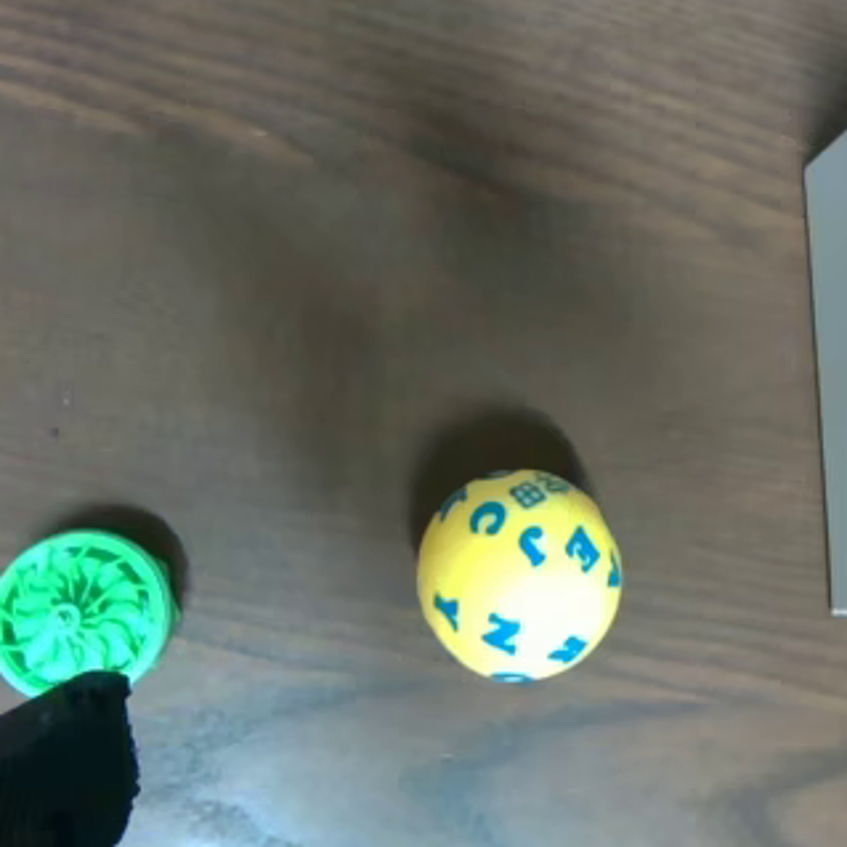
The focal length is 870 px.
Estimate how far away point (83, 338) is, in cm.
29.8
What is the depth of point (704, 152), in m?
0.359
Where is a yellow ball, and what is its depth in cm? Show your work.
Position in the image: (516, 548)
Endpoints: (519, 471), (519, 681)
Apparent size = 681 - 471 = 210 px
True size ≈ 6.3 cm
Depth = focal length · true size / apparent size = 870 · 6.3 / 210 = 26.1 cm
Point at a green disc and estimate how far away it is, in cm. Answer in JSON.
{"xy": [80, 617], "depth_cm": 25.6}
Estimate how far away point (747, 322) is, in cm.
35.0
